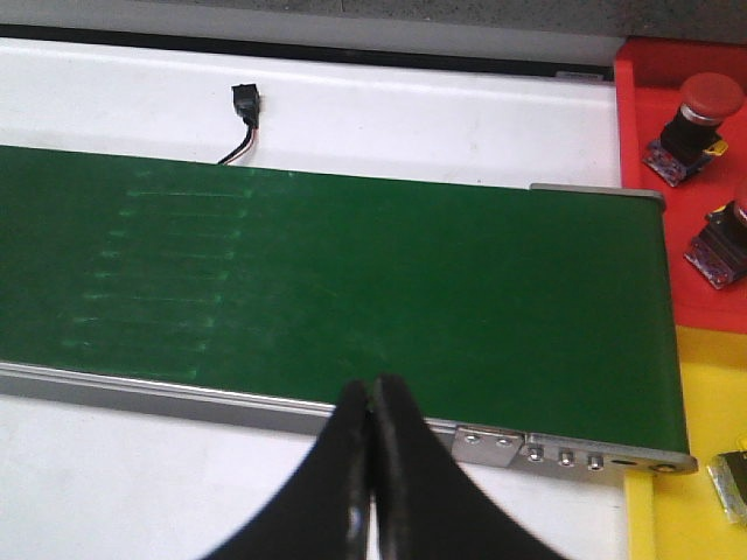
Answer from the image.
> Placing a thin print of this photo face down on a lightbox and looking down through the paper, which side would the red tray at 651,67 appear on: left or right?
Left.
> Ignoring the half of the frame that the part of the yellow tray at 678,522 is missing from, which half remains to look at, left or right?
Right.
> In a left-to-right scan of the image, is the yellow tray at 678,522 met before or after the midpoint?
After.
